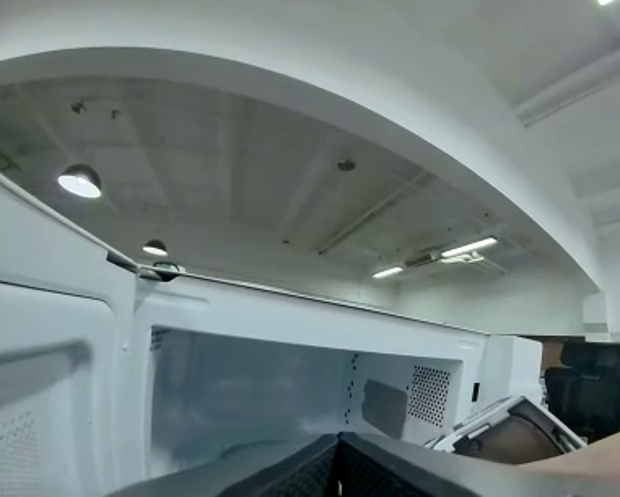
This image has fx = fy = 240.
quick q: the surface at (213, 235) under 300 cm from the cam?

No.

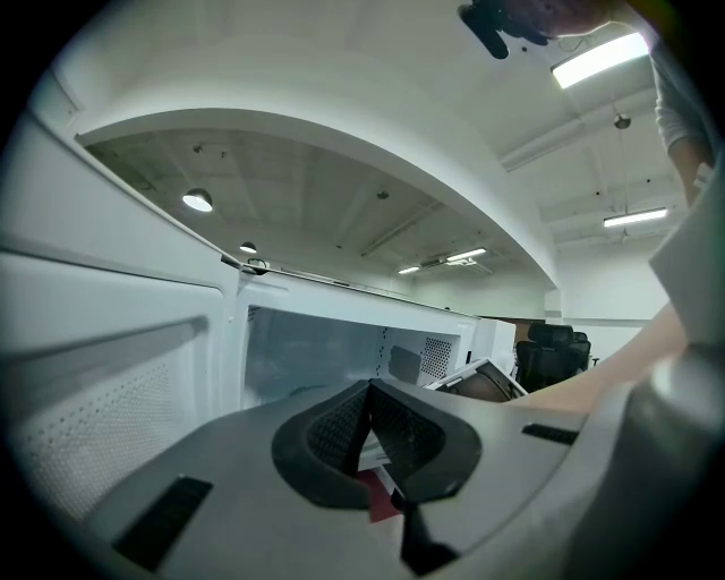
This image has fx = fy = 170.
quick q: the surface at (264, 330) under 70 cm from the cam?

Yes.

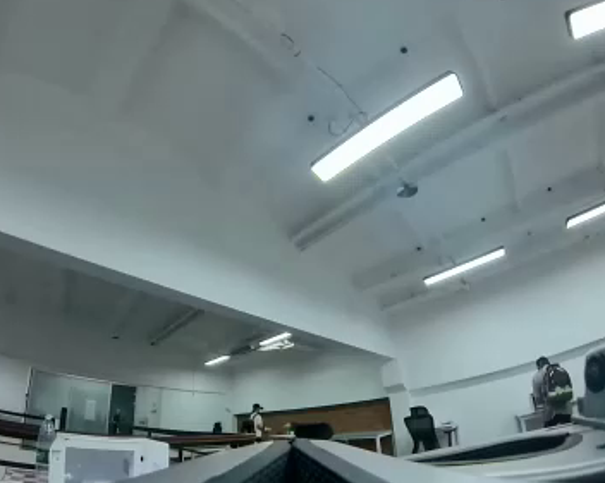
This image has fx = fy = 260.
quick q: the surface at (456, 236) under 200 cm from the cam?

No.

